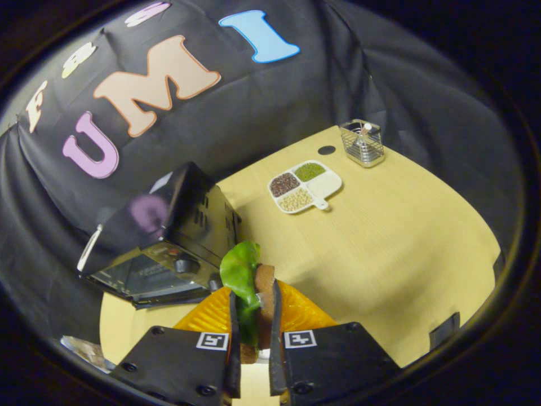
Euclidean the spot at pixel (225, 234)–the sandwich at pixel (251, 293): 196 millimetres
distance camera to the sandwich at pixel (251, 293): 110 millimetres
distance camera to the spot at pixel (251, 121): 540 millimetres
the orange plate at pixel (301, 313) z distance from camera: 86 millimetres
